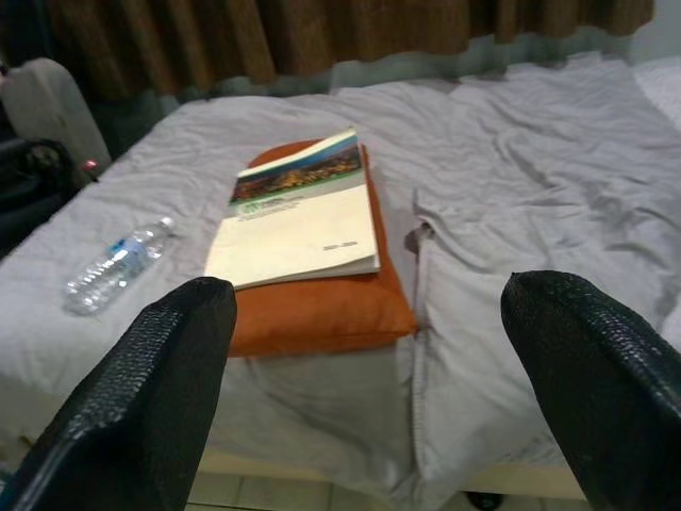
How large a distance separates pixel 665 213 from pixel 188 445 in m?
0.616

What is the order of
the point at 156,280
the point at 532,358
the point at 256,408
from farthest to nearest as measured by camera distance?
the point at 156,280, the point at 256,408, the point at 532,358

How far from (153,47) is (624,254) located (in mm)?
1218

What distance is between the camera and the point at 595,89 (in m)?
0.948

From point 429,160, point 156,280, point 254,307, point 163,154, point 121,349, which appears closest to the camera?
point 121,349

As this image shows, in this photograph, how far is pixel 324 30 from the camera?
1135mm

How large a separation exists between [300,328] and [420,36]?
0.931 metres

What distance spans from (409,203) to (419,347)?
29.8 cm

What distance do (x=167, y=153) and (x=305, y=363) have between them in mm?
774

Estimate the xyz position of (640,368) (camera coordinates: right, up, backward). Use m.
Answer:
(0.042, -0.016, -0.062)

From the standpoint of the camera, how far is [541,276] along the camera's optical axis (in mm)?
91

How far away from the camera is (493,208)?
64.5 centimetres

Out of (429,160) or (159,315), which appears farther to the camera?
(429,160)

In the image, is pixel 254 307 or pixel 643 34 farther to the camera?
pixel 643 34

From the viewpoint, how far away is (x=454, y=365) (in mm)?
467

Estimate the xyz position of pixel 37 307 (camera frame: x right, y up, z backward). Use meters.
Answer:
(-0.467, -0.081, -0.655)

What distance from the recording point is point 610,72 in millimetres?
996

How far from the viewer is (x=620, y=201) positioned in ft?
1.791

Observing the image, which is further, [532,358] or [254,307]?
[254,307]

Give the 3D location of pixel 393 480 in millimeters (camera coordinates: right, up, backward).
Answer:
(62, -287, -546)

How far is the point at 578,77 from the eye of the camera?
1.016 meters

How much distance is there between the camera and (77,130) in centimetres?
100.1

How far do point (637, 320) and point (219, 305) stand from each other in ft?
0.252
